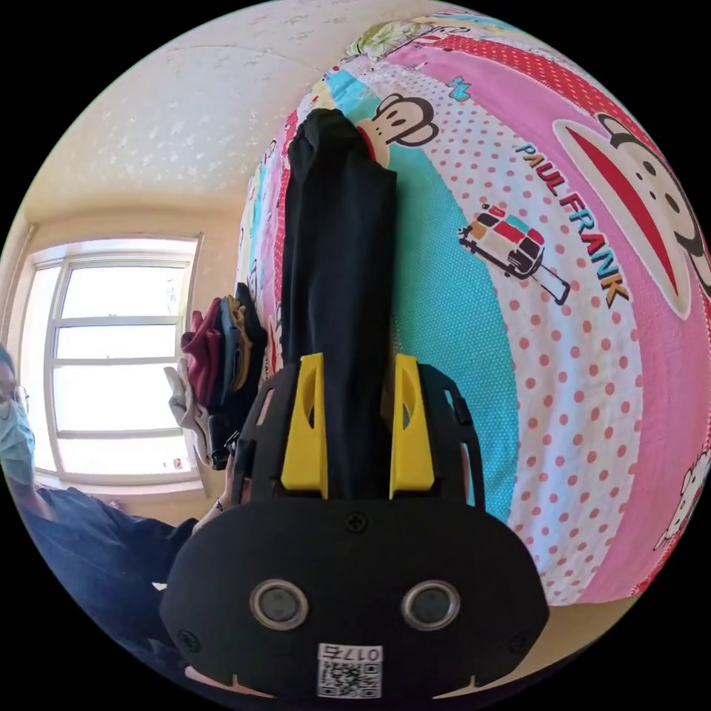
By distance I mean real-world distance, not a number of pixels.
The spot at <195, 394> and the spot at <252, 391> are 19.0 cm apart.
Comparing the spot at <389, 352> and the spot at <195, 394>, the more distant object is the spot at <195, 394>.
Of the pair the spot at <190, 230> and the spot at <252, 391>, the one farther out is the spot at <190, 230>.
The spot at <192, 337> sits 49.7 cm from the camera.
The estimated depth of the spot at <246, 368> from the camera is 57.3 cm.
The camera sees the spot at <260, 325> at a depth of 60.4 cm.
A straight line from the spot at <246, 368> to the spot at <389, 352> would be 50.8 cm long.
